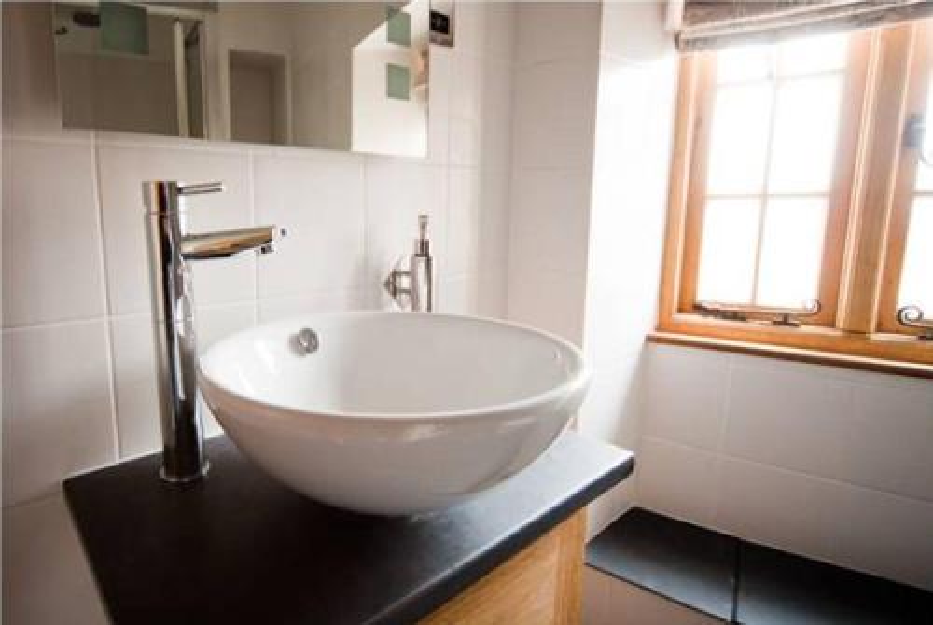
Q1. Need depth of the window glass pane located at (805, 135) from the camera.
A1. Approximately 1.36 meters

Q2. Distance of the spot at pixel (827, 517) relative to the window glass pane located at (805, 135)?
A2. Approximately 0.78 meters

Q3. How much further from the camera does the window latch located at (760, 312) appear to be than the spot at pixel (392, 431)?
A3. Approximately 0.91 meters

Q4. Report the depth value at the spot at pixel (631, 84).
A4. Approximately 1.29 meters

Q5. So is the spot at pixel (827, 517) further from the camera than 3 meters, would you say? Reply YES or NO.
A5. NO

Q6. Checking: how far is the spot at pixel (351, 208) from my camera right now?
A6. Approximately 1.00 meters

